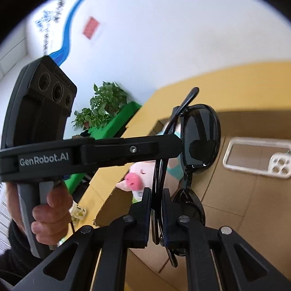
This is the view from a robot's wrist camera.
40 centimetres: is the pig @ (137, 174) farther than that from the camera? No.
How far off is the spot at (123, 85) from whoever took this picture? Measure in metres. Approx. 1.148 metres.
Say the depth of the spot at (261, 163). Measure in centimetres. Approx. 18.1 centimetres.
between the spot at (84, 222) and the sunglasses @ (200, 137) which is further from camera The spot at (84, 222).
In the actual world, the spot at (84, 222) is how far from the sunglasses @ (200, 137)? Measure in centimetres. Approx. 54.5 centimetres.
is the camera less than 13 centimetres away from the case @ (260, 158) No.
